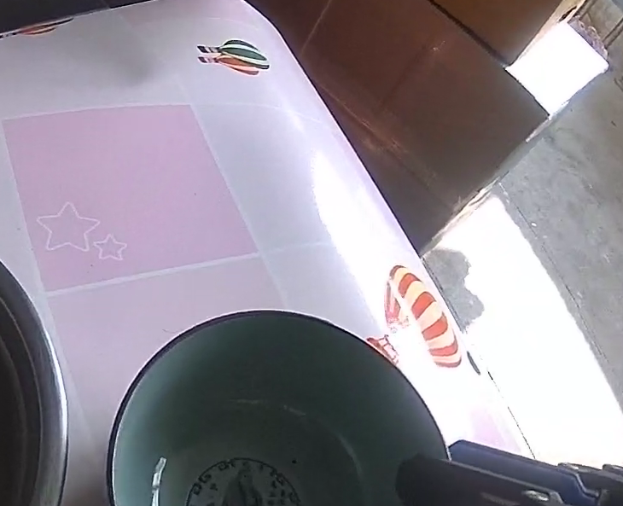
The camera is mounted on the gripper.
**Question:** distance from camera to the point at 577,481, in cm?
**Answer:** 17.5 cm.

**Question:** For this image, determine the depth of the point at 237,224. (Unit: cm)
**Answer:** 29.9 cm.

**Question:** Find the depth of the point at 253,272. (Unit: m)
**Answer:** 0.287 m.

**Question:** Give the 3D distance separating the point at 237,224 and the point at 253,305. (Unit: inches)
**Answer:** 1.7 in.

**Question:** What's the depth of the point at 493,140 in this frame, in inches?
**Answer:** 30.3 in.

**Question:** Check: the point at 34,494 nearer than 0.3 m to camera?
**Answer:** Yes.

